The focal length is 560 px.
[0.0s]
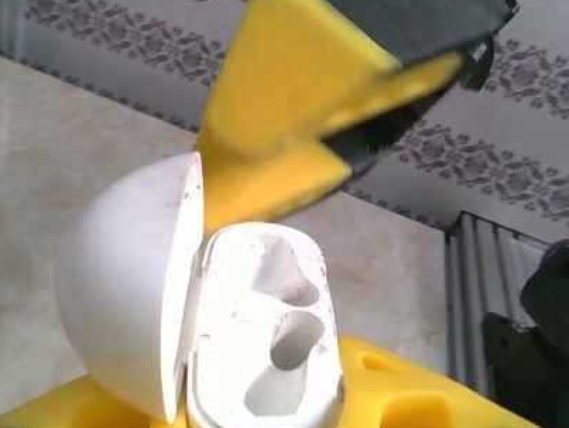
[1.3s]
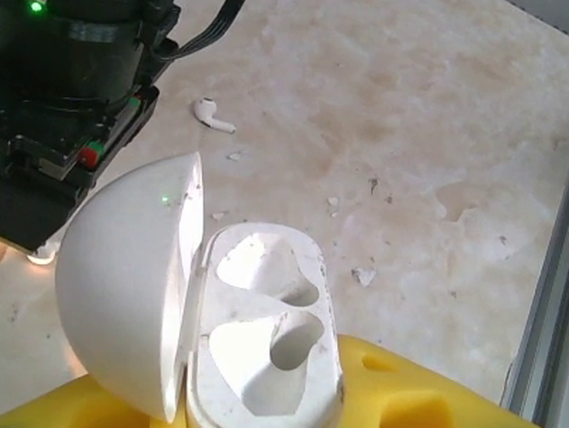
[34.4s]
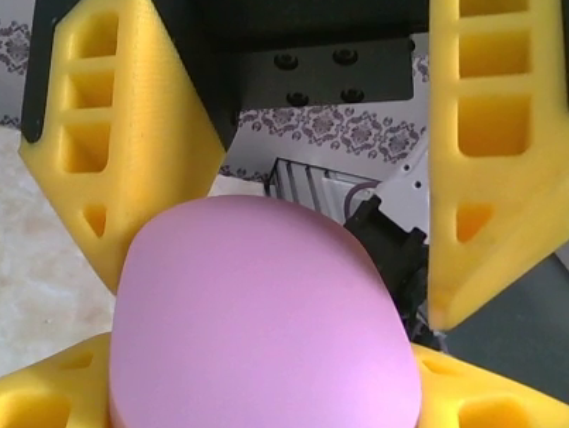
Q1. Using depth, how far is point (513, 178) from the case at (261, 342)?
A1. 4.4cm.

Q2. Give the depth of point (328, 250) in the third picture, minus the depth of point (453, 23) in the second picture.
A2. -48.8cm.

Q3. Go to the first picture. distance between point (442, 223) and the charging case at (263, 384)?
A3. 76.5cm.

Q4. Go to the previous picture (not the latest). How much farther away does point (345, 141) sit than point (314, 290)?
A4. 32.9cm.

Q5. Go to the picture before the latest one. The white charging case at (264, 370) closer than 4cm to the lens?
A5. No.

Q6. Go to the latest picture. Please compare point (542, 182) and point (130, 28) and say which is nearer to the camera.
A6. Point (542, 182).

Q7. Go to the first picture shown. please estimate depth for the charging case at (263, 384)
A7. 7.1cm.

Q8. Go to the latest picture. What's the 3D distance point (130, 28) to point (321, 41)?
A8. 5.5cm.

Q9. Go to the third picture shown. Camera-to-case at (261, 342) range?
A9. 7.1cm.

